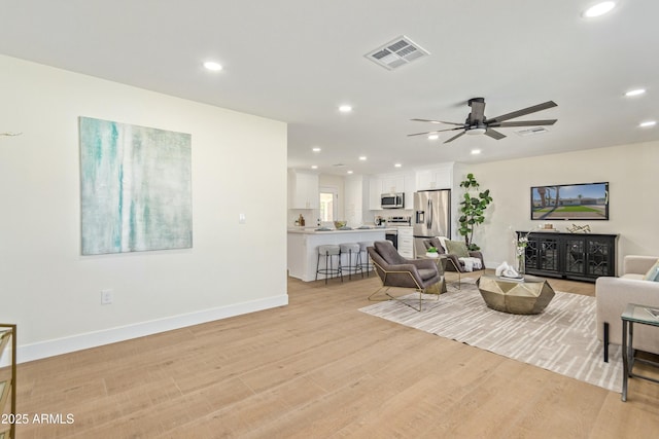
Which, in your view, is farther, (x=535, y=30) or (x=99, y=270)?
(x=99, y=270)

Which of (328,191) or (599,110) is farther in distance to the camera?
(328,191)

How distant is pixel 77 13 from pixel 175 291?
2.62 m

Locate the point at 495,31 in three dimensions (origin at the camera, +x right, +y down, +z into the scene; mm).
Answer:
(1199, -1359, 2244)

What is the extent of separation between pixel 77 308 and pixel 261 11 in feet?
10.0

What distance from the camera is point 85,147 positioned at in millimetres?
2963

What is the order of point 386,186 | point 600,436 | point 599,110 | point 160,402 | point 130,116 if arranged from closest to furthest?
point 600,436 < point 160,402 < point 130,116 < point 599,110 < point 386,186

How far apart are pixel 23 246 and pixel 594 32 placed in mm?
4853

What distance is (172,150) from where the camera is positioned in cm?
347

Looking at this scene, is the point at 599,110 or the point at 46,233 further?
the point at 599,110

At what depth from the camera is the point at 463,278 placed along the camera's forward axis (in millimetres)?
6363

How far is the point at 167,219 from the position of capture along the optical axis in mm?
3438

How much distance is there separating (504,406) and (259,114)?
392 centimetres

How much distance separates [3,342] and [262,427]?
1.34 m

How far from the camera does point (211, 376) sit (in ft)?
8.09

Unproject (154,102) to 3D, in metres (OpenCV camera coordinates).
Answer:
(-1.89, -1.27, 3.38)

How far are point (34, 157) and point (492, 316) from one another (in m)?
5.11

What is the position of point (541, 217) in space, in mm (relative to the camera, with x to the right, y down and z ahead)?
(4531, -44, 6664)

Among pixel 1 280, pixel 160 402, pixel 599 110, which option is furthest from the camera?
pixel 599 110

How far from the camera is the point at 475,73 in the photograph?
114 inches

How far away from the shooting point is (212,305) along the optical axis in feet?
12.4

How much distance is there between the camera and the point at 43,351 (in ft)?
9.05

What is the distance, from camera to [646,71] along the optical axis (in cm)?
285
